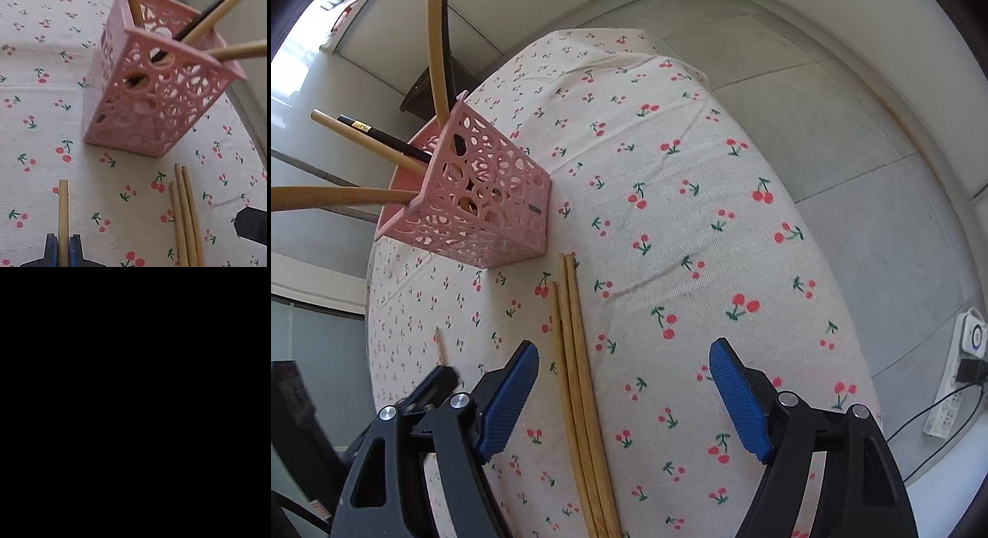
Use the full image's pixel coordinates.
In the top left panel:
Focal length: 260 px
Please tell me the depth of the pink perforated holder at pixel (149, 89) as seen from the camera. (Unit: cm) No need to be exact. 15 cm
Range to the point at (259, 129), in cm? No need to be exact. 80 cm
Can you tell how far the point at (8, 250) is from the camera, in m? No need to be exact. 0.13 m
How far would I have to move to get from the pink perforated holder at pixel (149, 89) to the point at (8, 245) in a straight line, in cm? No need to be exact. 12 cm
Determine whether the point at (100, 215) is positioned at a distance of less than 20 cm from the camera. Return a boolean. true
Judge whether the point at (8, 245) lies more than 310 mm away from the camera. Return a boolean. false
